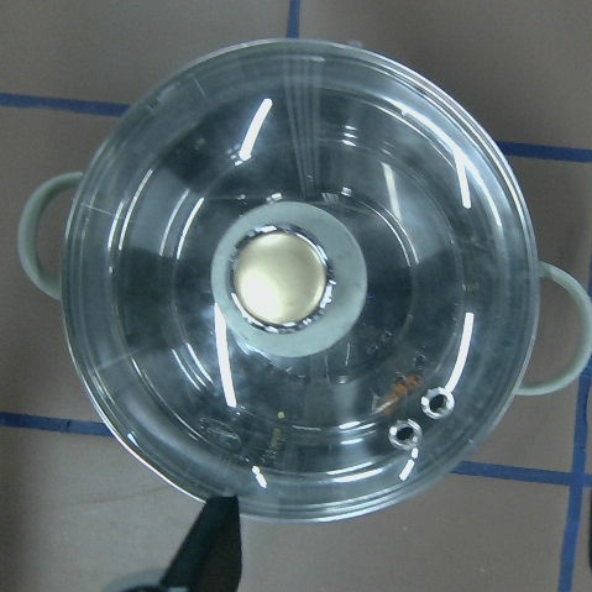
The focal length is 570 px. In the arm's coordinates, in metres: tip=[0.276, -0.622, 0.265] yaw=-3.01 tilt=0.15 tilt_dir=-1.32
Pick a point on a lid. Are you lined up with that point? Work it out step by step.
Lid: pixel (378, 223)
Spot straight below the gripper: (397, 417)
Error right in the image ≈ -0.008 m
Error up in the image ≈ 0.113 m
Image right, in the arm's axes = (cos(yaw), sin(yaw)) = (cos(-3.01), sin(-3.01)) = (-0.991, -0.131)
Image up, in the arm's axes = (-sin(yaw), cos(yaw)) = (0.131, -0.991)
Move = error right * image right + error up * image up = -0.008 * (-0.991, -0.131) + 0.113 * (0.131, -0.991) = (0.023, -0.111) m
New position = tip + move = (0.276, -0.622) + (0.023, -0.111) = (0.299, -0.733) m
Length of the move = sqrt(0.023^2 + (-0.111)^2) = 0.113 m
Lined up (within 0.02 m)? 0.113 >= 0.02, so no
